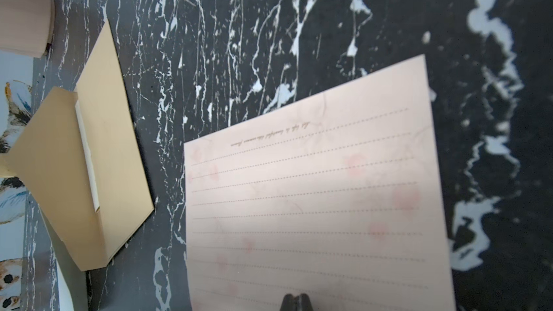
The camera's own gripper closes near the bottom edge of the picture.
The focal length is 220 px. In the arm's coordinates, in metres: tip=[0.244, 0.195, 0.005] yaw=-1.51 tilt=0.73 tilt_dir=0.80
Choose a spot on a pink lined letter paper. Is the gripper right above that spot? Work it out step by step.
Pink lined letter paper: pixel (316, 201)
Spot straight below the gripper: (300, 304)
Gap right in the picture: about 0.009 m
Gap up in the picture: about 0.042 m
Picture right, in the arm's axes = (cos(yaw), sin(yaw)) = (cos(-1.51), sin(-1.51)) = (0.061, -0.998)
Picture up, in the arm's axes = (-sin(yaw), cos(yaw)) = (0.998, 0.061)
Move = gap right * picture right + gap up * picture up = 0.009 * (0.061, -0.998) + 0.042 * (0.998, 0.061) = (0.042, -0.006) m
New position = tip + move = (0.244, 0.195) + (0.042, -0.006) = (0.286, 0.189) m
Distance to move = sqrt(0.042^2 + (-0.006)^2) = 0.042 m
Lined up (within 0.02 m)? 0.042 >= 0.02, so no
